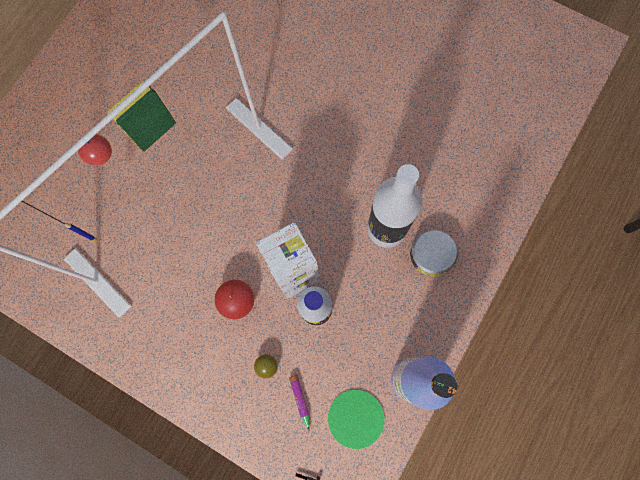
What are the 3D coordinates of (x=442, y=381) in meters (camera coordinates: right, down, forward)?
(0.155, 0.179, 0.690)

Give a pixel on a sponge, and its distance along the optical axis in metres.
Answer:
(144,118), 0.770 metres

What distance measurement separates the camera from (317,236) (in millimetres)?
1046

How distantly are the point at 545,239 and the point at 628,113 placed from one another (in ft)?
1.71

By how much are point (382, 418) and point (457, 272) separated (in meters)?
0.30

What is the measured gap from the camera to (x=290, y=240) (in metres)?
0.84

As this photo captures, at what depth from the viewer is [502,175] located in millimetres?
1066

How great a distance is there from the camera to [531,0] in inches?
45.34

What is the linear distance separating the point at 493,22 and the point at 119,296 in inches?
36.80

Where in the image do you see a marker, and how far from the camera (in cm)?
(300, 400), 96.3 cm

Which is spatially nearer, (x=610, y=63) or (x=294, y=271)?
(x=294, y=271)

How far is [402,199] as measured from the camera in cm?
81.2

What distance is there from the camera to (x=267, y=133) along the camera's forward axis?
1.08 meters

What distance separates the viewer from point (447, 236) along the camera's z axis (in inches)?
39.55

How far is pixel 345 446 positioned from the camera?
0.95 metres

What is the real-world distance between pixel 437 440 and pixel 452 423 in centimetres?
6.5

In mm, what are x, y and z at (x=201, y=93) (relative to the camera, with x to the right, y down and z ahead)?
(-244, -301, 1120)

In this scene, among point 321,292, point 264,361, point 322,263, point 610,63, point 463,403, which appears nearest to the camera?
point 321,292

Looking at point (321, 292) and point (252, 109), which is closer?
point (321, 292)
